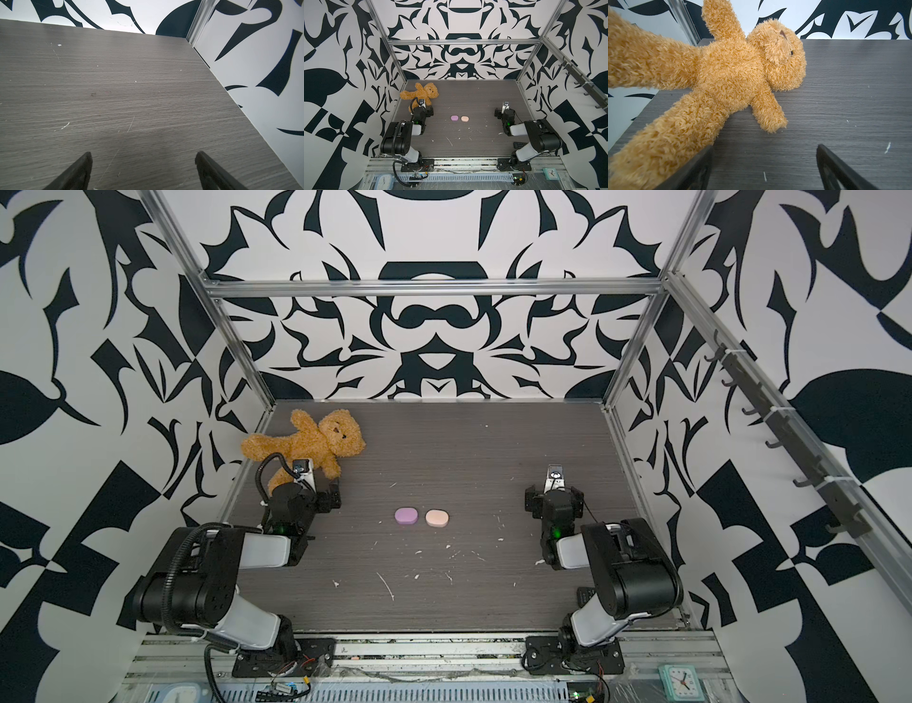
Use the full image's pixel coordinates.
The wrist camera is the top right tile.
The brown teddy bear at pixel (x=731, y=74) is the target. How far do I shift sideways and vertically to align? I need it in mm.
It needs 46 millimetres to the left and 38 millimetres up.
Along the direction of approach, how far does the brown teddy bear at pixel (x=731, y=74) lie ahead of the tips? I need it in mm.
90 millimetres ahead.
